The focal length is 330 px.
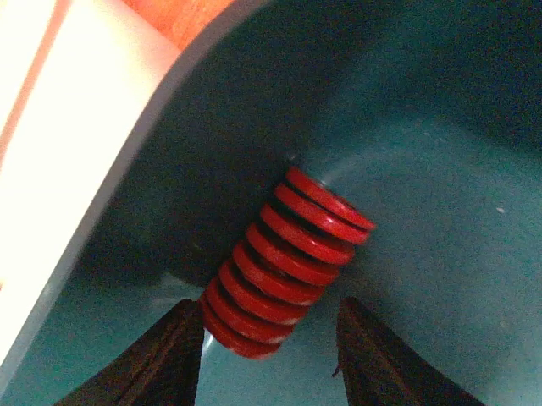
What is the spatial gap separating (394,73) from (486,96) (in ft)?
0.07

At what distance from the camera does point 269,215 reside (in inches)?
3.53

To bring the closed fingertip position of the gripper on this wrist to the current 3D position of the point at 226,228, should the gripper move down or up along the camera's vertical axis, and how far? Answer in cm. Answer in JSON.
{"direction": "up", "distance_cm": 2.5}

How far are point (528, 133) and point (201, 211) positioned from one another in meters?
0.08

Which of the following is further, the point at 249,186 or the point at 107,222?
the point at 249,186

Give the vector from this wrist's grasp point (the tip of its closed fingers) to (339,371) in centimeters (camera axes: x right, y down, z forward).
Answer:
(2.1, 2.1, 0.7)

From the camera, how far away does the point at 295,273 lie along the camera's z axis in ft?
0.28

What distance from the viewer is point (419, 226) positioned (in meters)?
0.10

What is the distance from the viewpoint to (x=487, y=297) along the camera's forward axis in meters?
0.09

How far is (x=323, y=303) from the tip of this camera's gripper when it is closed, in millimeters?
20

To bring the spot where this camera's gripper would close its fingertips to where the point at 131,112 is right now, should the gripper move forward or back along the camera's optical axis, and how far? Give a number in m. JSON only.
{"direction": "forward", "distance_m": 0.025}

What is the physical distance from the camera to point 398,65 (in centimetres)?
7.8

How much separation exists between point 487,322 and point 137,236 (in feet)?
0.30

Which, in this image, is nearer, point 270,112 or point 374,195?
point 270,112

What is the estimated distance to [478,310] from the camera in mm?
88

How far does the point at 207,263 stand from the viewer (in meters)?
0.10

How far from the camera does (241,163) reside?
0.278 feet

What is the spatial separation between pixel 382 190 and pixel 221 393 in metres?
0.09

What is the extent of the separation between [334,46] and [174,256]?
67mm

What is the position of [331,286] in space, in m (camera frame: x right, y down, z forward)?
(0.020, 0.027, 0.106)

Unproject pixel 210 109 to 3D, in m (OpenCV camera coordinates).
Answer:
(-0.012, -0.019, 0.068)

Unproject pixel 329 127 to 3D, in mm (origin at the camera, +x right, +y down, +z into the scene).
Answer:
(18, -21, 94)

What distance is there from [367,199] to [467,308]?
0.04m

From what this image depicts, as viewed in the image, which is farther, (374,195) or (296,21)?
(374,195)

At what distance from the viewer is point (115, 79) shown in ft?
0.36
